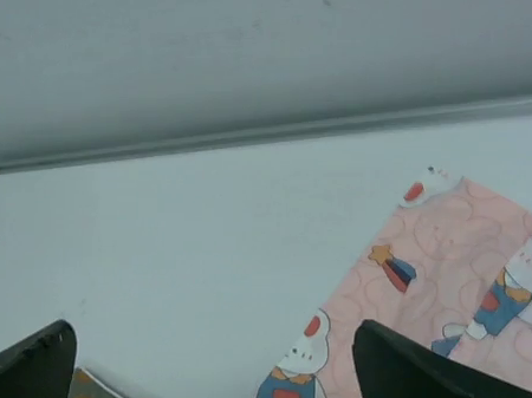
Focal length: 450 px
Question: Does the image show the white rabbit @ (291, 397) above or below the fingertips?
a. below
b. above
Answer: a. below

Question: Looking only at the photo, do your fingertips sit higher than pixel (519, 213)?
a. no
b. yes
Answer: a. no

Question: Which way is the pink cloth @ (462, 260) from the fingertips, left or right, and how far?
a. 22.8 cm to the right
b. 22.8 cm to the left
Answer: a. 22.8 cm to the right

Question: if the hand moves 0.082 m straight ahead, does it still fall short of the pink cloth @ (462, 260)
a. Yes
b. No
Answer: a. Yes

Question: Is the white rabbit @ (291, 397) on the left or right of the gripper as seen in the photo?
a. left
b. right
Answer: b. right

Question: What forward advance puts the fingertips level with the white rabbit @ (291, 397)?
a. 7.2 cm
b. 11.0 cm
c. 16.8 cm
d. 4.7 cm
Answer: b. 11.0 cm

